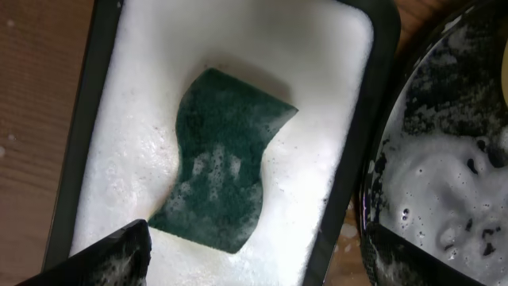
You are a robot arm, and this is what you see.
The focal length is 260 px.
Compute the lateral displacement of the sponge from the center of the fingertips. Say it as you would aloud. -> Nineteen millimetres left
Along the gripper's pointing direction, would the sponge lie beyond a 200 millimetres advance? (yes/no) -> No
